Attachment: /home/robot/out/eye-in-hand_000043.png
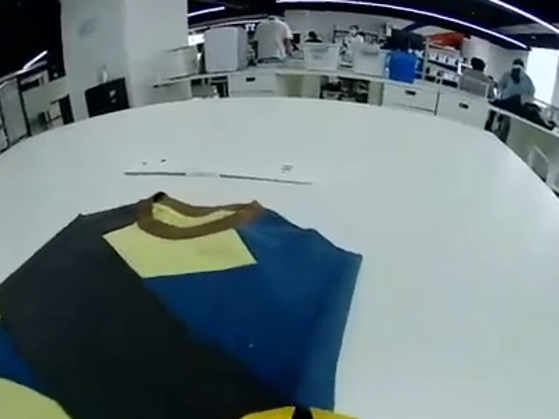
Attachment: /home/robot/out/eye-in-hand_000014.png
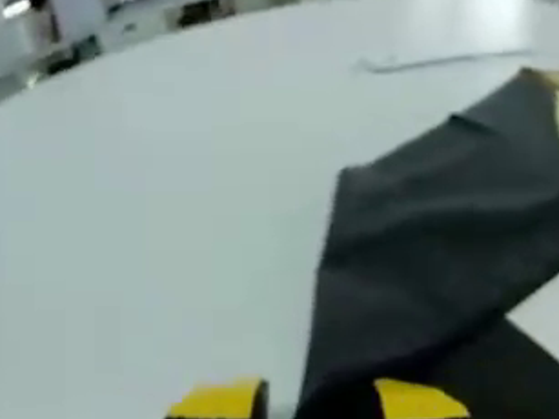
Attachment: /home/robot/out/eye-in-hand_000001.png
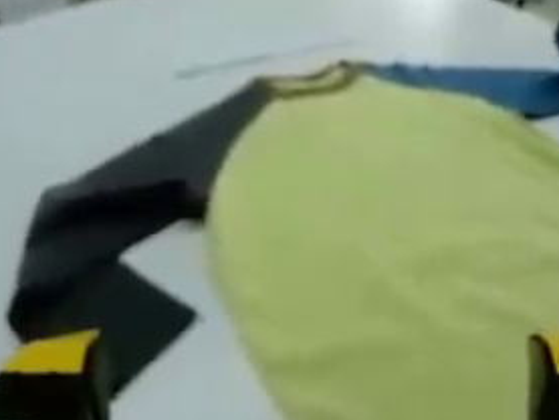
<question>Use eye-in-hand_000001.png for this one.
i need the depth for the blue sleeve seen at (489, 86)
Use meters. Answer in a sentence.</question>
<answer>Its depth is about 0.459 meters.</answer>
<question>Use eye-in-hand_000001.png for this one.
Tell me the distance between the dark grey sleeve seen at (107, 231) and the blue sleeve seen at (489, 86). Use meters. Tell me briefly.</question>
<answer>roughly 0.443 meters</answer>
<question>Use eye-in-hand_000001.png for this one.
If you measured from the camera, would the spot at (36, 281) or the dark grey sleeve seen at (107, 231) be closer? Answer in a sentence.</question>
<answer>The spot at (36, 281) is closer to the camera.</answer>
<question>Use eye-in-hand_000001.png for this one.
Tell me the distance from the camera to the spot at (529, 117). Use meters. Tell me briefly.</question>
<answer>Roughly 0.405 meters from the viewpoint.</answer>
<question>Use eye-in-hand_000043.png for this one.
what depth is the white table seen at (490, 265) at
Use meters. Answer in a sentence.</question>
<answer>The camera is 0.219 meters from the white table seen at (490, 265).</answer>
